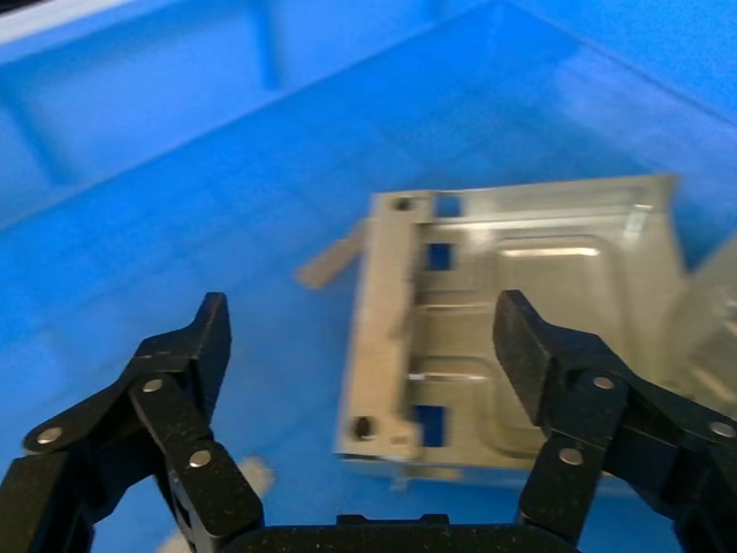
How far is the point at (340, 90) from me, looking through this camera in cm? Just the number.
30.6
How far is the point at (393, 179) from me, looking through this camera in cm? Just the number.
26.7
How far is the point at (622, 319) from me, looking through this camera in cm? Just the number.
20.3
How far is the point at (364, 139) from me, looking through this camera in cm? Just the number.
28.4
How far is the point at (109, 214) from me, looking through this camera in cm? Just the number.
25.5
How far is the point at (424, 128) from me, looking through this camera in cm? Just the number.
28.8
What's the camera depth reading for the point at (88, 216) in cm? Just the number.
25.5
